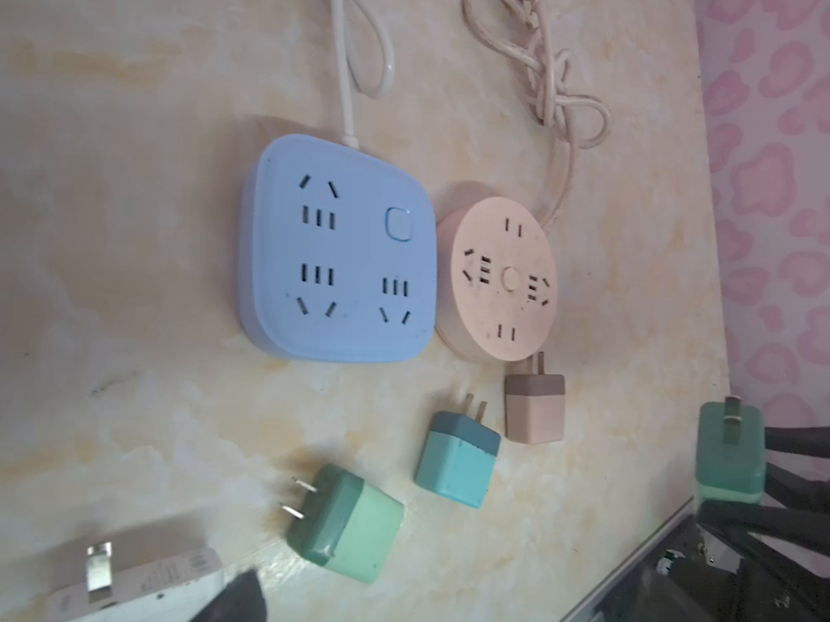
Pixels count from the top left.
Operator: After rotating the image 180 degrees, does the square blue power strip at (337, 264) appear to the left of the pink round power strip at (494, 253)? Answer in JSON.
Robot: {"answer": "no"}
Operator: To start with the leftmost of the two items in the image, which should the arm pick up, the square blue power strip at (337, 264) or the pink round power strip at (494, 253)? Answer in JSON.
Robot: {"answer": "the square blue power strip"}
